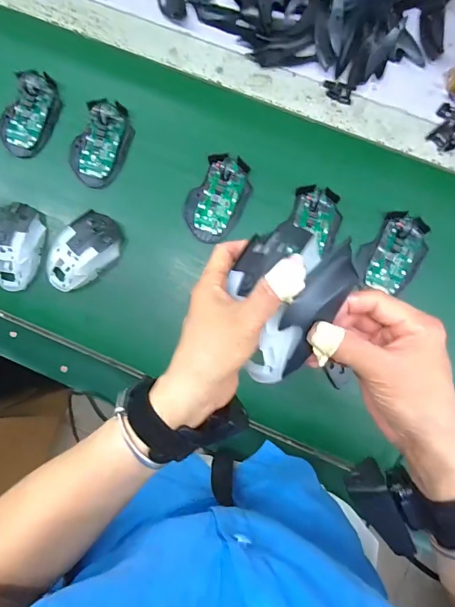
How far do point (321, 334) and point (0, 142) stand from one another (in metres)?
0.549

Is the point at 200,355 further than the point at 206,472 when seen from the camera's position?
No

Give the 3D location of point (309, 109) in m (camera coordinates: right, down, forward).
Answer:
(0.109, -0.258, 0.526)

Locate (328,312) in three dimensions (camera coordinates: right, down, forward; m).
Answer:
(0.068, 0.006, 0.265)

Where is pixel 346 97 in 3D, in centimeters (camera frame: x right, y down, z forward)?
(15.8, -27.3, 52.3)

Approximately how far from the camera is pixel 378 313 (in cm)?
26.7

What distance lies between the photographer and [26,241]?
515 millimetres

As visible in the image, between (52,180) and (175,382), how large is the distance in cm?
41.6

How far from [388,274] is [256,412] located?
0.257 m

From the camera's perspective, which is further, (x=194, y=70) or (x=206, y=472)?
(x=194, y=70)

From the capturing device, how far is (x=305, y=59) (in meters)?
0.527

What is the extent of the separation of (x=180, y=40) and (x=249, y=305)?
46.9 centimetres

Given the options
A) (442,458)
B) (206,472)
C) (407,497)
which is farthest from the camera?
(206,472)

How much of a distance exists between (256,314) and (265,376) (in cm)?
5.7

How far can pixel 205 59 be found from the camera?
0.539m

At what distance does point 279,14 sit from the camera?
0.529 m

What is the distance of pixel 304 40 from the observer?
20.52 inches

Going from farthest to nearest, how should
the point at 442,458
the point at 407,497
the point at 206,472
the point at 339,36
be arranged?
1. the point at 339,36
2. the point at 206,472
3. the point at 407,497
4. the point at 442,458

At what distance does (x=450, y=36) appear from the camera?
52.2 cm

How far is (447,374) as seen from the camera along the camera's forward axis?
0.257 meters

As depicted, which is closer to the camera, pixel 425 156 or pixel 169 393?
pixel 169 393

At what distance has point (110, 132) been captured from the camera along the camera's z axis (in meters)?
0.534

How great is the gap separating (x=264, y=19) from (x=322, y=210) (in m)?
0.273
